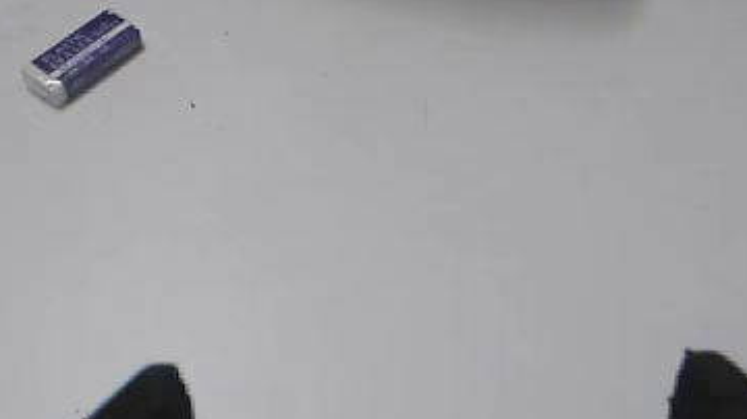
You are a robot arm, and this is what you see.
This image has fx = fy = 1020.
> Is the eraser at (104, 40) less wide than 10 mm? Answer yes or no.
no
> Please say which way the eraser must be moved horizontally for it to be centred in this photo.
right
